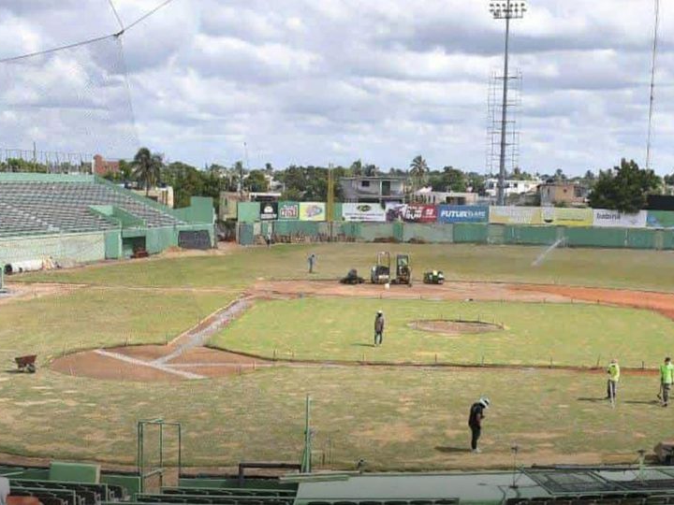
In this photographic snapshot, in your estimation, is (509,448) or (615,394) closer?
(509,448)

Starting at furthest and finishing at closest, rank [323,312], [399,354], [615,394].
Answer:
[323,312]
[399,354]
[615,394]

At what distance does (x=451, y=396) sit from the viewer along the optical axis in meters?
27.2

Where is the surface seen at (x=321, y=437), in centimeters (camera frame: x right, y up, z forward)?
(-42, -508, 2236)

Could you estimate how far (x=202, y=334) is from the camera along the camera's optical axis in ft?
128

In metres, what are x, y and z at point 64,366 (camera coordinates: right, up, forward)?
(-10.65, -4.44, 31.66)

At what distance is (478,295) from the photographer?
55068 mm

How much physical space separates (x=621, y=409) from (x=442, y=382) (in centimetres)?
636

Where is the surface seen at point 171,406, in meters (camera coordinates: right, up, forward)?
(-5.21, -4.86, 25.62)

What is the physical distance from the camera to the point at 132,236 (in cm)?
7886

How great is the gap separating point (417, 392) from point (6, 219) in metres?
52.1

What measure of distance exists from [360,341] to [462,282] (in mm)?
26820

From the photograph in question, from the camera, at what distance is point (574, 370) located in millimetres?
31799

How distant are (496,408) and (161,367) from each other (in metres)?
13.6

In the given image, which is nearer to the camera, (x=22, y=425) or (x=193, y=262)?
(x=22, y=425)

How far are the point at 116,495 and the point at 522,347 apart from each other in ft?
84.3

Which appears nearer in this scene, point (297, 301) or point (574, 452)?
point (574, 452)

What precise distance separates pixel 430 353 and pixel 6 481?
25982 millimetres

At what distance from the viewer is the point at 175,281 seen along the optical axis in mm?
60762

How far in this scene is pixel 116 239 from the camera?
76.6 metres

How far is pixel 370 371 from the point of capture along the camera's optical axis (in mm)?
31213

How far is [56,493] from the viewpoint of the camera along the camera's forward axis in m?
12.8

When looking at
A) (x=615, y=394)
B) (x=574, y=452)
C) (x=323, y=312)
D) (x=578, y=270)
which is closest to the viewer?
(x=574, y=452)
